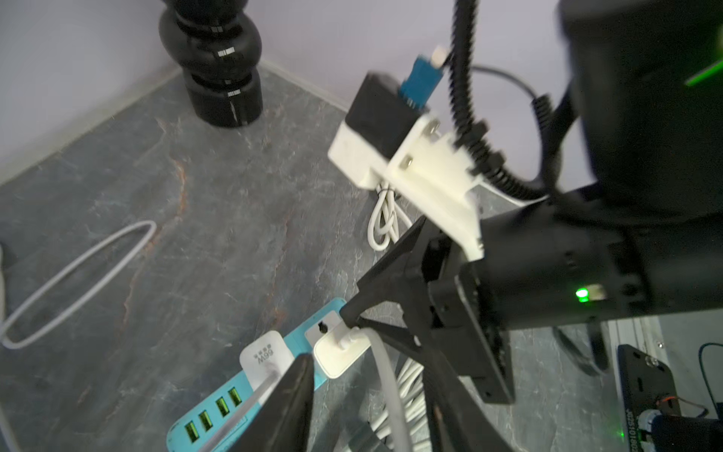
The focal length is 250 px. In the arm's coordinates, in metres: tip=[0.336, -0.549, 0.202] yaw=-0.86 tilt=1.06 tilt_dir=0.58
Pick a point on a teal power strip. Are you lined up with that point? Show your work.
Teal power strip: at (194, 429)
Spot straight below the gripper: (323, 385)
Error right in the image ≈ -0.094 m
Error up in the image ≈ -0.028 m
Image right, in the arm's axes = (cos(yaw), sin(yaw)) = (cos(-0.86), sin(-0.86)) = (0.652, -0.758)
Image up, in the arm's axes = (-sin(yaw), cos(yaw)) = (0.758, 0.652)
Move = error right * image right + error up * image up = -0.094 * (0.652, -0.758) + (-0.028) * (0.758, 0.652) = (-0.083, 0.053) m
Goal = tip + move = (0.336, -0.549) + (-0.083, 0.053) = (0.253, -0.496) m
Distance to move = sqrt((-0.083)^2 + 0.053^2) = 0.098 m
Lined up (within 0.02 m)? 0.098 >= 0.02, so no
